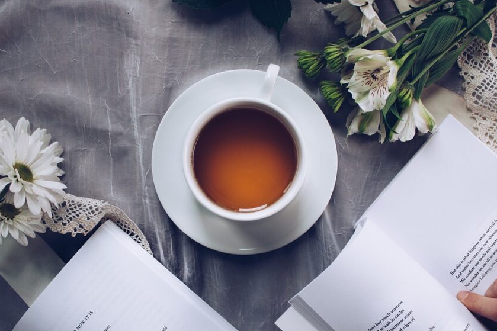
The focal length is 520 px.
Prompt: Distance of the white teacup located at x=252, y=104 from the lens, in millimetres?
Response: 394 mm.

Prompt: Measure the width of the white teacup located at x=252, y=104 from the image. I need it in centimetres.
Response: 9.1 cm wide.

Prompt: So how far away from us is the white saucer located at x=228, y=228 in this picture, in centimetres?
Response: The white saucer located at x=228, y=228 sits about 42.4 cm away.

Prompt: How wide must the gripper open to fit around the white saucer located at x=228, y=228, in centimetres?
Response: That'd be about 15.0 cm.

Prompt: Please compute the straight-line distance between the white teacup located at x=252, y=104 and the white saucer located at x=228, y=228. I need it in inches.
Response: roughly 4.0 in

